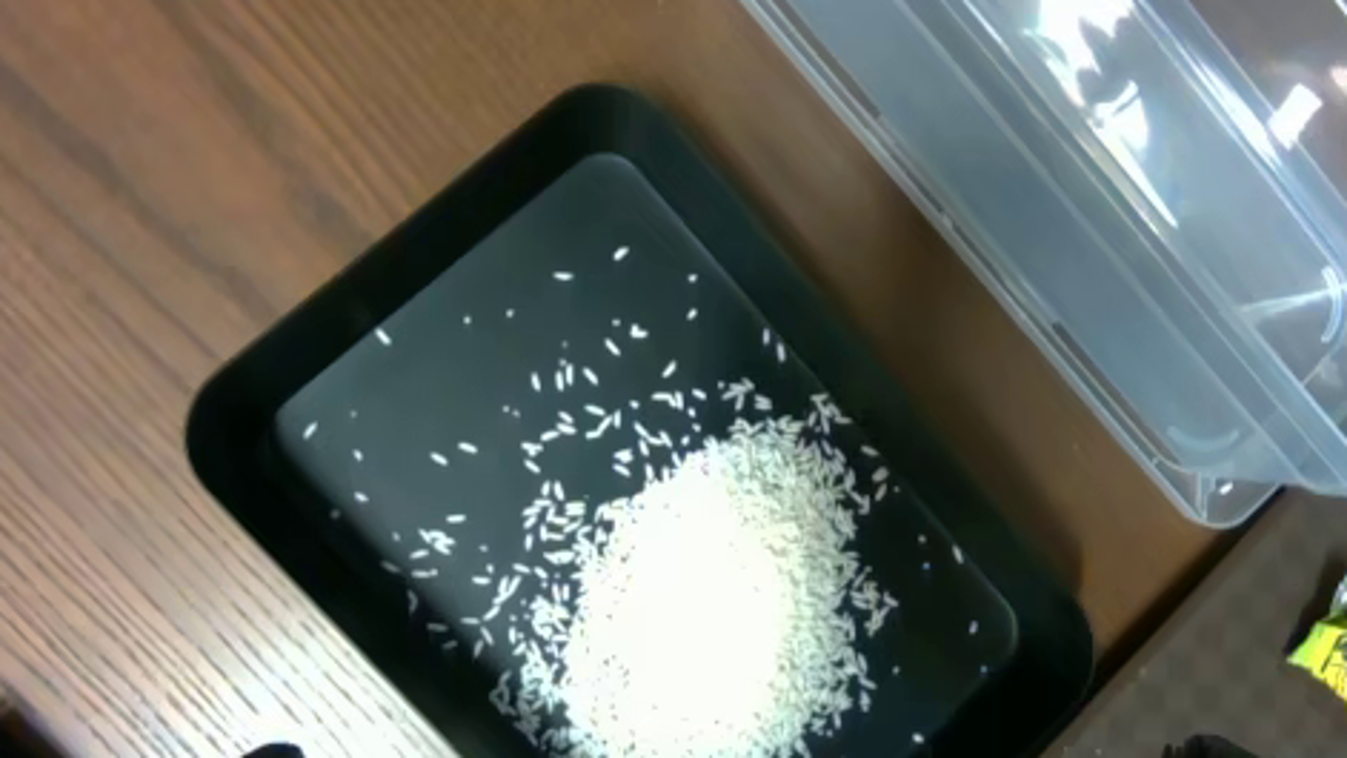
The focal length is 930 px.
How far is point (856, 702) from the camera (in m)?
0.350
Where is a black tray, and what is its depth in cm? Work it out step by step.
Location: (384, 401)
Opposite edges: (449, 741), (865, 348)
Size in the image = √((865 − 449)² + (741 − 348)²) = 572 px
Real size ≈ 20.2 cm
Distance = focal length × real size ÷ size in the image = 930 × 20.2 ÷ 572 = 32.8 cm
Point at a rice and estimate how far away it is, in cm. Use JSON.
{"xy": [713, 604], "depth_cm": 34.2}
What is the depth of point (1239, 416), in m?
0.304
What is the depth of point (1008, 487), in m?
0.363
